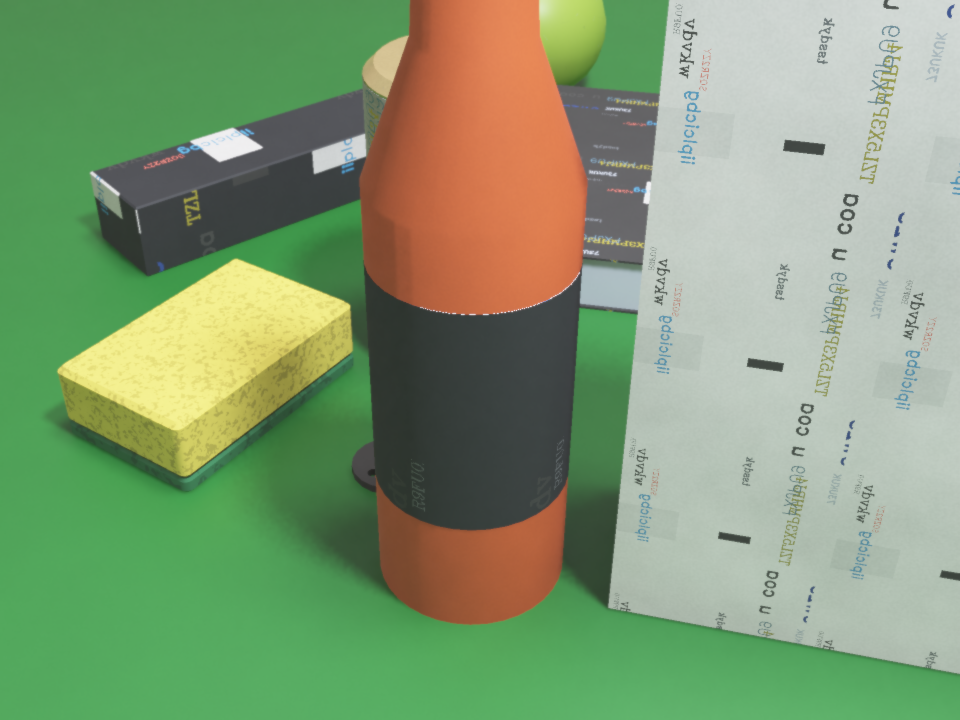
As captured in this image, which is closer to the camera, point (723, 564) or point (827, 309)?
point (827, 309)

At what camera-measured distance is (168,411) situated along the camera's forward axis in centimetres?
41.3

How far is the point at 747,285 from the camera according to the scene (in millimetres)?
305

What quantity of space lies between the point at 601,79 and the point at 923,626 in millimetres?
447

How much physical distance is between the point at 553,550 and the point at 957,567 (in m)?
0.12

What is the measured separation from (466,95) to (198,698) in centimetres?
19.0

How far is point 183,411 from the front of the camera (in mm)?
413

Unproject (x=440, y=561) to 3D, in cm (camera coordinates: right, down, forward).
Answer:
(-1.2, 6.0, 36.3)

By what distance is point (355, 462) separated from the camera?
434 millimetres

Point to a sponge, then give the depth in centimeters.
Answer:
(207, 372), 43.1 centimeters

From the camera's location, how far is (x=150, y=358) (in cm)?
43.8

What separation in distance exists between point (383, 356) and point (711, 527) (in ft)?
0.35

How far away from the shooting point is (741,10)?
0.27m

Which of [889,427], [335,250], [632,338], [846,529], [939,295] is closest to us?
[939,295]

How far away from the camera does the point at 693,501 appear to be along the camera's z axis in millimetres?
349

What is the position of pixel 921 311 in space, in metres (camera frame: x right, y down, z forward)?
(0.108, -0.012, 0.297)

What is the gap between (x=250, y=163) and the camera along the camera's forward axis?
0.55 meters

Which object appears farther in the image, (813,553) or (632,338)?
(632,338)
